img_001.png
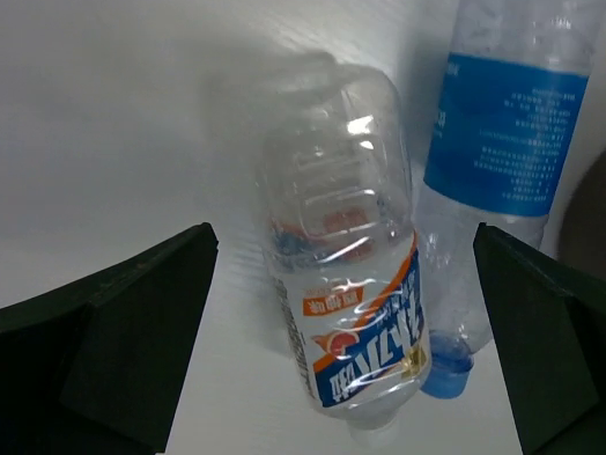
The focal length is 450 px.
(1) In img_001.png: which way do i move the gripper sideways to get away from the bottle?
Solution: left
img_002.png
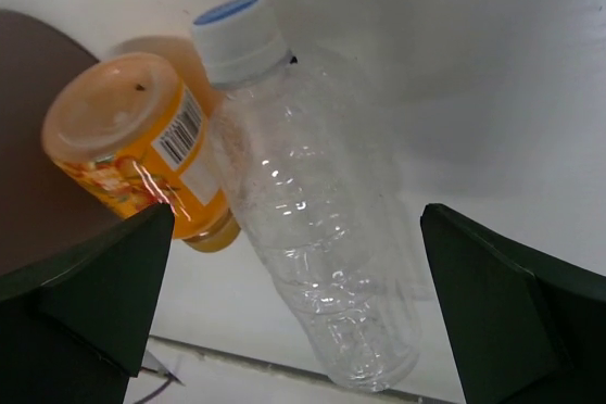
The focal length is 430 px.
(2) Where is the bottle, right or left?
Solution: left
